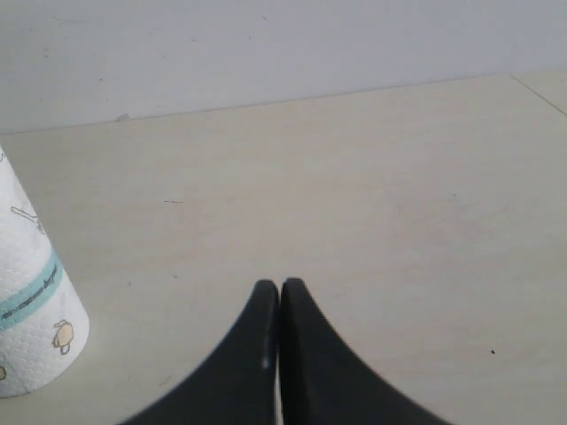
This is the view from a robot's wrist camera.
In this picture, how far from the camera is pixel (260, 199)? Approx. 468 mm
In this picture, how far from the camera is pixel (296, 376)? Approx. 77 mm
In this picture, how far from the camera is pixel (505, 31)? Approx. 638 mm
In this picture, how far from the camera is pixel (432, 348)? Approx. 302 mm
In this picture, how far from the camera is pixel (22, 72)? Approx. 626 mm
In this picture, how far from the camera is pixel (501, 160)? Approx. 485 mm
